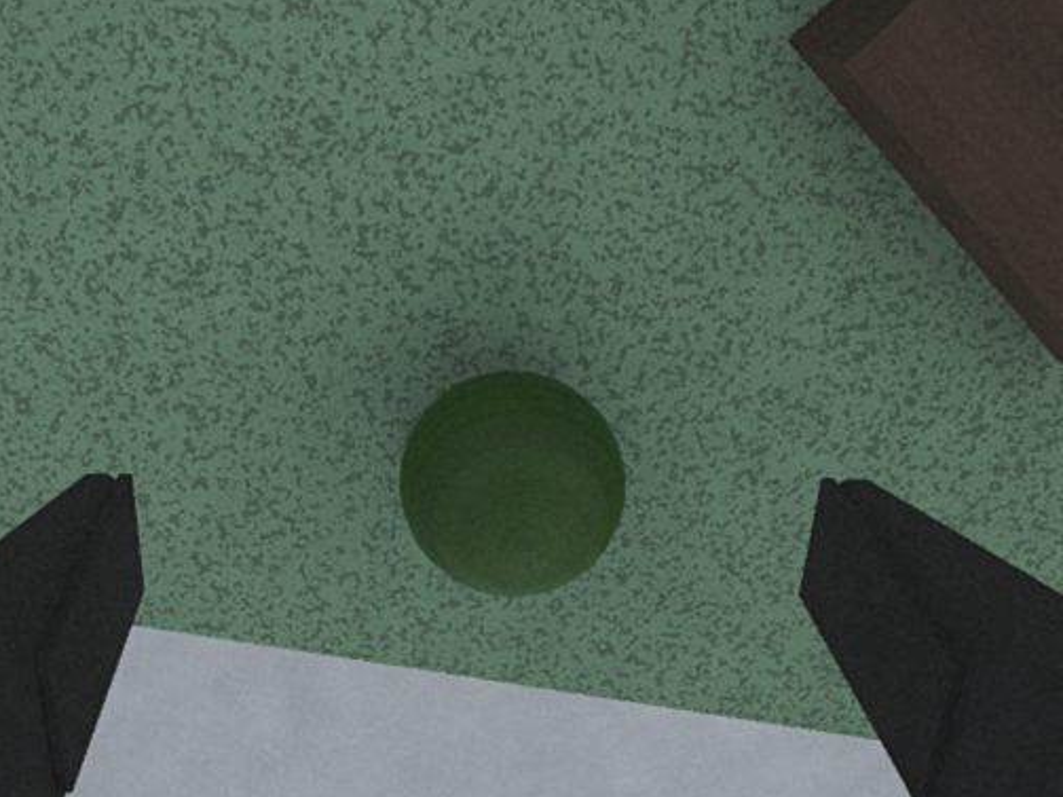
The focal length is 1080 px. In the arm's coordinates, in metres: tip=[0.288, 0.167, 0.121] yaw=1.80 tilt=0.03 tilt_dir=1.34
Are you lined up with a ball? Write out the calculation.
Ball: at (512, 483)
Spot straight below the gripper: (434, 280)
Error right in the picture ≈ 0.013 m
Error up in the picture ≈ -0.024 m
Picture right, in the arm's axes = (cos(yaw), sin(yaw)) = (cos(1.80), sin(1.80)) = (-0.227, 0.974)
Picture up, in the arm's axes = (-sin(yaw), cos(yaw)) = (-0.974, -0.227)
Move = error right × picture right + error up × picture up = 0.013 × (-0.227, 0.974) + (-0.024) × (-0.974, -0.227) = (0.020, 0.018) m
Goal = tip + move = (0.288, 0.167) + (0.020, 0.018) = (0.308, 0.185) m
Distance to move = √(0.020² + 0.018²) = 0.027 m
Lined up (within 0.02 m)? 0.027 ≥ 0.02, so no
